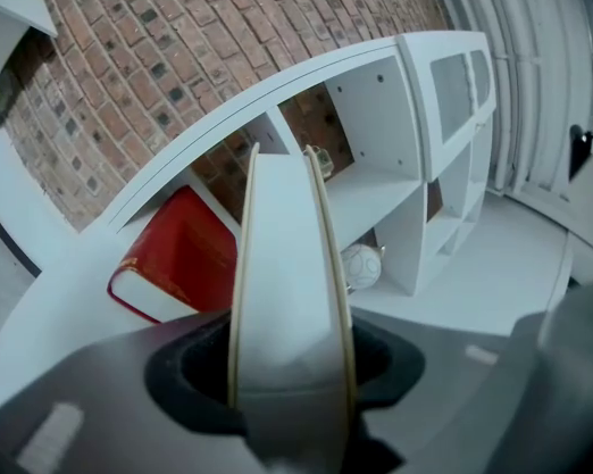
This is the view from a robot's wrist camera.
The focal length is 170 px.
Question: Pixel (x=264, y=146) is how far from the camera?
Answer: The depth is 29.7 centimetres.

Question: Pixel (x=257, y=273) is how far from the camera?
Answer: The depth is 9.2 centimetres.

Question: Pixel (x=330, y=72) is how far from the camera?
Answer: The depth is 15.7 centimetres.

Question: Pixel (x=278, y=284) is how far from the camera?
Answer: The depth is 9.0 centimetres.

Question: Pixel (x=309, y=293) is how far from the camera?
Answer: The depth is 8.9 centimetres.

